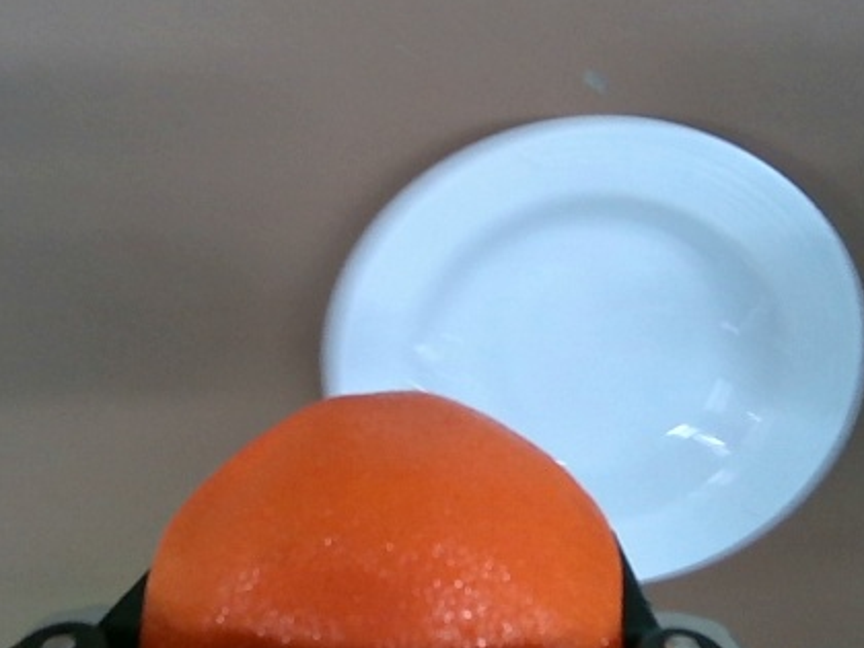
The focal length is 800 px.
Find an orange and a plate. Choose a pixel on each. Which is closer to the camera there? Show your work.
Orange: pixel (387, 593), depth ~ 10.7 cm
Plate: pixel (616, 284), depth ~ 34.2 cm
Depths: 10.7 < 34.2
Answer: orange
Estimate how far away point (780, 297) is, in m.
0.324
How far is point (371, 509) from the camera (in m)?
0.116
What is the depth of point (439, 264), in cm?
32.5
